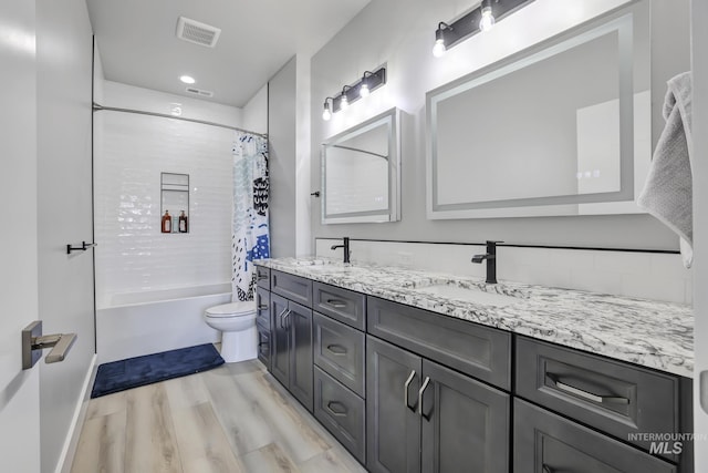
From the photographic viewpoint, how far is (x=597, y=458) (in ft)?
2.27

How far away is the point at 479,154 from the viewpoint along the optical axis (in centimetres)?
157

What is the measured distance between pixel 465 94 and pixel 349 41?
1292mm

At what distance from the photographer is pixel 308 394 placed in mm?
1822

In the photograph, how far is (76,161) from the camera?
1.90 meters

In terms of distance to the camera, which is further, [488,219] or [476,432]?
[488,219]

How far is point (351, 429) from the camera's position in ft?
4.80

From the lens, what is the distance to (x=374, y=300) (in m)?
1.33

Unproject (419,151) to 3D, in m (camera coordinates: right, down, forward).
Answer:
(0.39, -0.51, 1.89)

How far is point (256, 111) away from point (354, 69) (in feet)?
5.80

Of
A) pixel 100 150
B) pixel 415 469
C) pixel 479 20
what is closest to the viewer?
pixel 415 469

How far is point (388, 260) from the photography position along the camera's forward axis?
2.10m

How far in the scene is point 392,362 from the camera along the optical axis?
1.24 metres

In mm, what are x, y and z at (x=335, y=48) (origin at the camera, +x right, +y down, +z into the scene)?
(-150, -1543, 2590)

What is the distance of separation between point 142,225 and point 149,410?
7.31 feet

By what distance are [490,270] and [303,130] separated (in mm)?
2181

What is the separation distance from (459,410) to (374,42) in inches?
88.8

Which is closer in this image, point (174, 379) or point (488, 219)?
point (488, 219)

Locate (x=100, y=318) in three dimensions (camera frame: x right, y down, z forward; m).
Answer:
(-2.18, 0.70, 2.71)

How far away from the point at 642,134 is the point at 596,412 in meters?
0.94

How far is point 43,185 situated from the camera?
121cm

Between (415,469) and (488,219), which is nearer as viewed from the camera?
(415,469)

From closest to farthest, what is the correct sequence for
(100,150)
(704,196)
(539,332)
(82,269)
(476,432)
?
(704,196) < (539,332) < (476,432) < (82,269) < (100,150)
